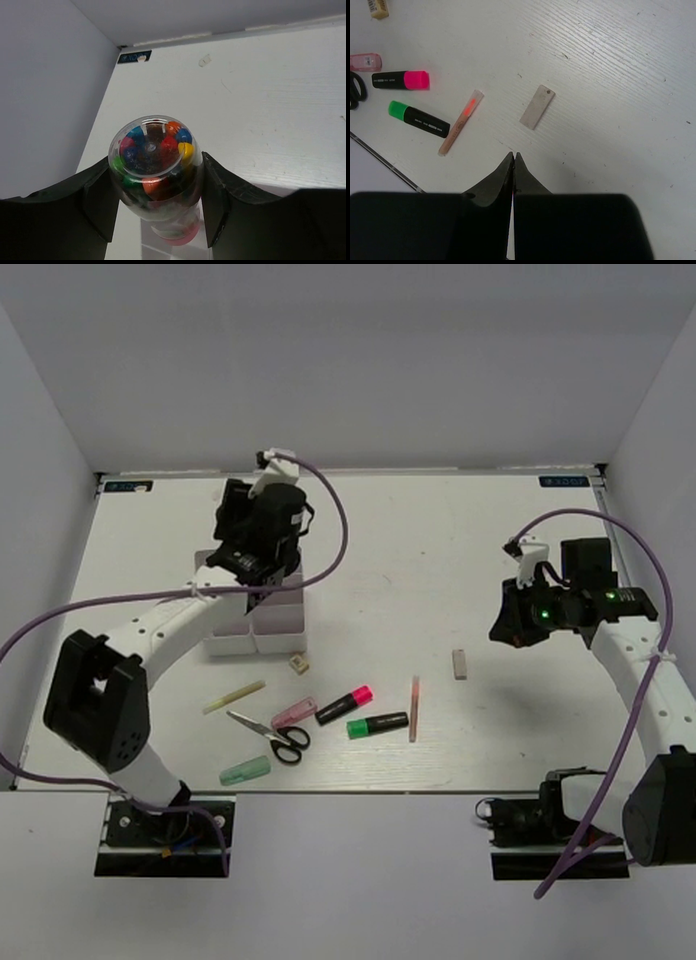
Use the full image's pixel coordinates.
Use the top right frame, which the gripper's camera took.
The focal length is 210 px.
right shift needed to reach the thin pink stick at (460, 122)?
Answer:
no
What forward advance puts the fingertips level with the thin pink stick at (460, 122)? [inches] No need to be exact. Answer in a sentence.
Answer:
Counting only the direction the gripper points, the thin pink stick at (460, 122) is ahead of the jaw tips by 5 inches.
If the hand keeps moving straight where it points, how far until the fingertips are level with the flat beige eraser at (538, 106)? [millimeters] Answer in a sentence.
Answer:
To be level with the flat beige eraser at (538, 106), the gripper must still advance 110 millimeters.
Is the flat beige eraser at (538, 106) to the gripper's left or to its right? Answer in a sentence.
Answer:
Compared with the jaws, the flat beige eraser at (538, 106) is off to the right.
